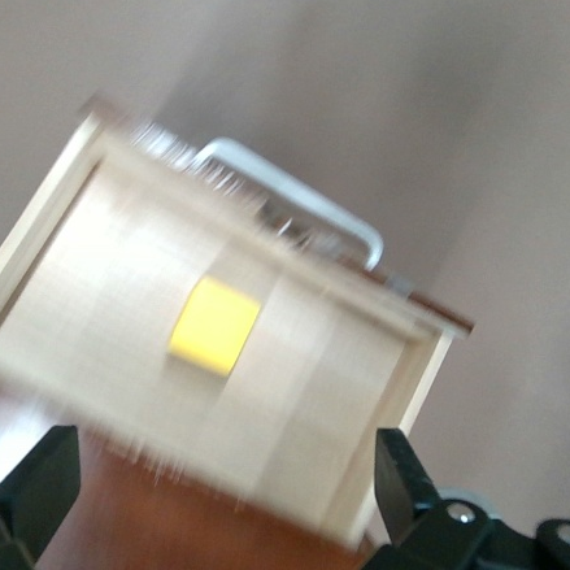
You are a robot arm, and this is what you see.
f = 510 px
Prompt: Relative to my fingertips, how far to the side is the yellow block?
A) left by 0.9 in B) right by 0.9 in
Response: A)

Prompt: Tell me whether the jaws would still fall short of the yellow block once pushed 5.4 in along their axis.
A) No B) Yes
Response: B)

